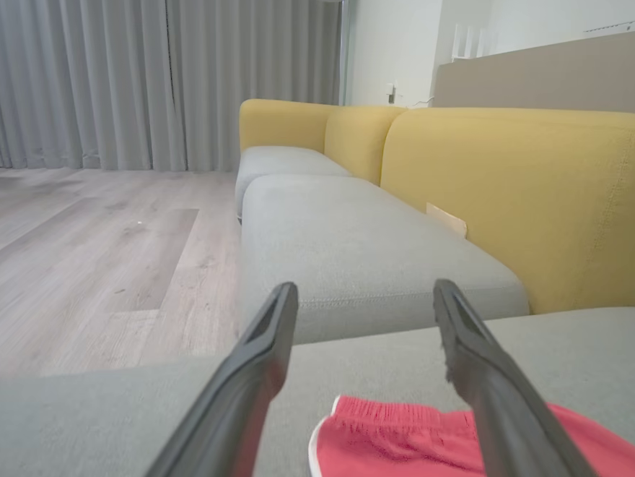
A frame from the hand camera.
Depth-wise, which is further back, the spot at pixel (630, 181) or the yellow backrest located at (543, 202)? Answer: yellow backrest located at (543, 202)
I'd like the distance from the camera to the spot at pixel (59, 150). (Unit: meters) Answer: 3.30
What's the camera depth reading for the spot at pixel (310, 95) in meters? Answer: 3.55
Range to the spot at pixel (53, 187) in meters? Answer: 2.65
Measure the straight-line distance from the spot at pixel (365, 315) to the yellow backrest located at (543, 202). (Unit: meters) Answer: 0.46
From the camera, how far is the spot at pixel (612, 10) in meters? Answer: 1.08
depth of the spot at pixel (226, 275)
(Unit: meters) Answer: 1.41
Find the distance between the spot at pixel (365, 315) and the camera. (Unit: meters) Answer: 0.59
